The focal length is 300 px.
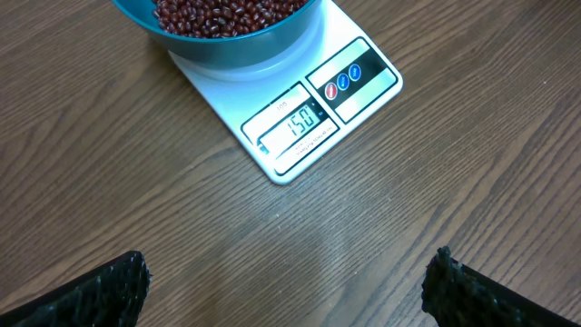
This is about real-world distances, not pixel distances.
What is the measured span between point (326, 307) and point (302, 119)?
0.156 metres

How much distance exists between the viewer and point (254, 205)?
25.5 cm

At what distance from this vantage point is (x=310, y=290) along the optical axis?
0.239 metres

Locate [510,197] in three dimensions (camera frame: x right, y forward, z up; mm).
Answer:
(193, 257, -29)

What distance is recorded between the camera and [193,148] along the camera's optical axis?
0.267m

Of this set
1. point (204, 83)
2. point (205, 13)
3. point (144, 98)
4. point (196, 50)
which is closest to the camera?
point (196, 50)

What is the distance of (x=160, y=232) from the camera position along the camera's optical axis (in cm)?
24.9

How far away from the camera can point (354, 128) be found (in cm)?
25.8

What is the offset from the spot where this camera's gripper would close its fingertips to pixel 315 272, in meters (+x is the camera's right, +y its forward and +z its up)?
(0.021, 0.147, -0.055)

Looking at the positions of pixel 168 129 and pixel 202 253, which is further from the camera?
pixel 168 129

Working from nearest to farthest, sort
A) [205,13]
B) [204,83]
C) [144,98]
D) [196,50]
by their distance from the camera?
[196,50], [205,13], [204,83], [144,98]

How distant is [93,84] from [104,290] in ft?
0.905

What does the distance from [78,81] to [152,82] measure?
0.072 meters

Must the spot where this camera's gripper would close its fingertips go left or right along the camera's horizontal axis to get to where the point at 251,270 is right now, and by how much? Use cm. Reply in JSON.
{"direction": "left", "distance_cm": 3.2}

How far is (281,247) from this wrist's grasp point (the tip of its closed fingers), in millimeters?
156

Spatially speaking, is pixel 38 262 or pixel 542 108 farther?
pixel 542 108

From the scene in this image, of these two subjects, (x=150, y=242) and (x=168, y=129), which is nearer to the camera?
(x=150, y=242)

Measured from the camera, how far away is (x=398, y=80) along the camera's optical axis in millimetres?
267

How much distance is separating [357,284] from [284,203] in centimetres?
8.9

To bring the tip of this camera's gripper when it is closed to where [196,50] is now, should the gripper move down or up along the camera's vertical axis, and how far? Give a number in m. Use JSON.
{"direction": "up", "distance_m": 0.108}

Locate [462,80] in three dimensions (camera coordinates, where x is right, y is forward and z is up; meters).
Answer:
(0.166, 0.284, 0.082)

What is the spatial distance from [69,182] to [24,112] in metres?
0.087

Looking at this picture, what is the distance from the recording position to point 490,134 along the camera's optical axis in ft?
0.889

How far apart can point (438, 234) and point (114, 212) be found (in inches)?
10.96

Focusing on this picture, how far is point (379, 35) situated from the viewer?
0.295 m

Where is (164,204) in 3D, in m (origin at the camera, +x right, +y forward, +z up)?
(-0.110, 0.255, -0.035)

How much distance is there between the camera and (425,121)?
0.899 feet
